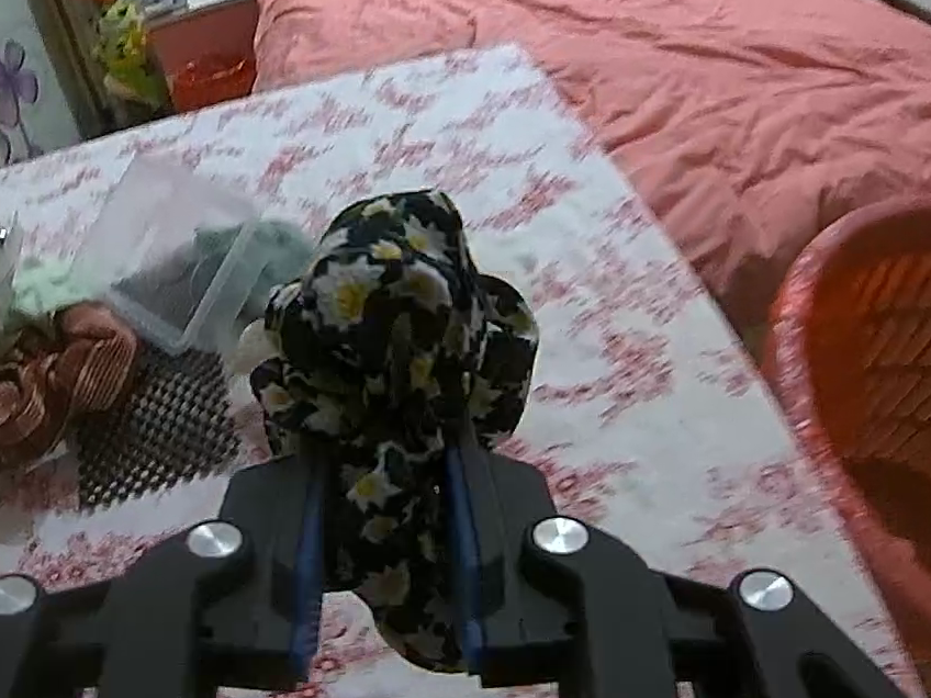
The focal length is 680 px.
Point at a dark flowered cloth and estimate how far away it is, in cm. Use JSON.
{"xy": [394, 348], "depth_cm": 9.9}
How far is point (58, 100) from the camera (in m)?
2.205
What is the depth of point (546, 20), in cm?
129.6
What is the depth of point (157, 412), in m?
0.279
